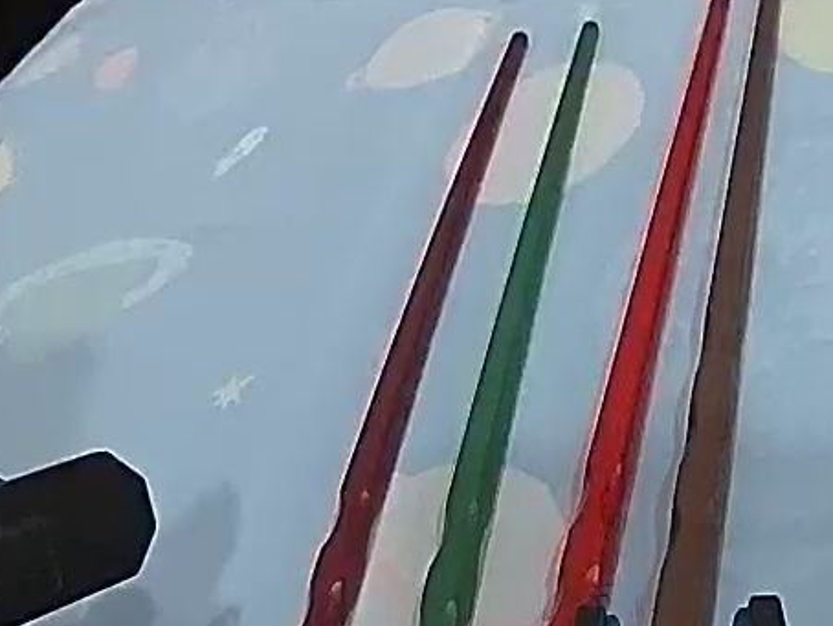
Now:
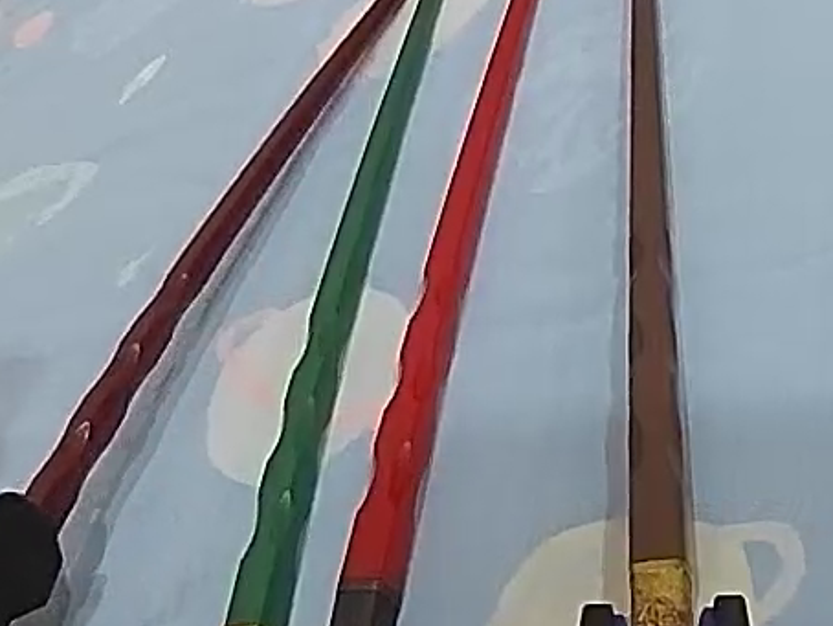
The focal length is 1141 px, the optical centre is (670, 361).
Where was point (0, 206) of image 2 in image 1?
[79, 275]
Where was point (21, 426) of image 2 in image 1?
hidden
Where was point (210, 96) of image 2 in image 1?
[318, 188]
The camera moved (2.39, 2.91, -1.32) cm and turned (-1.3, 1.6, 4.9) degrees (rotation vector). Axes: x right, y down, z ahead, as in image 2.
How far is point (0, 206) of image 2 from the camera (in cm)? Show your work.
Match in image 1: (79, 275)
Lens distortion: too large to triangulate
Depth by eye ≈ 28.0 cm
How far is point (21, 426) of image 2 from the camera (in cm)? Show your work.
Match in image 1: hidden, so can't triangulate
Depth by eye ≈ 21.0 cm
